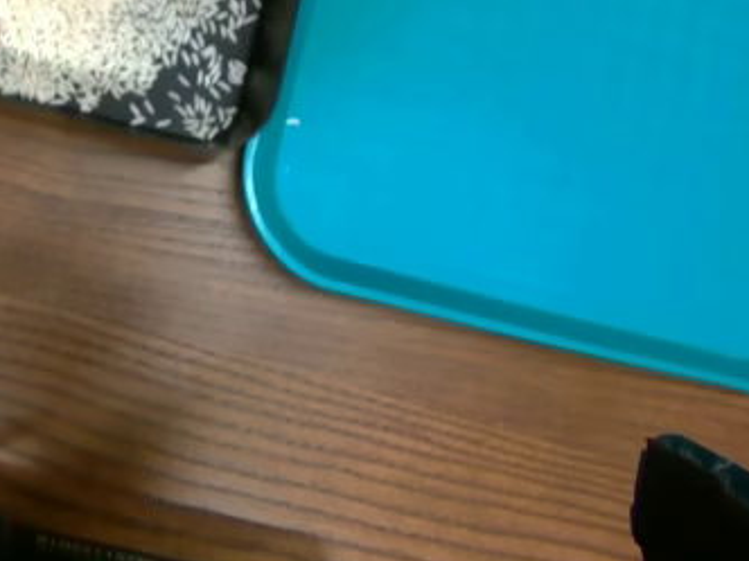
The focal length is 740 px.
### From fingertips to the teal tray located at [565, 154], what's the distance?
From the end effector fingertips to the teal tray it is 277 millimeters.

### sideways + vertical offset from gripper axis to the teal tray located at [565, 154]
The in-plane displacement from the gripper axis to the teal tray located at [565, 154] amounts to 127 millimeters to the right and 56 millimeters down.

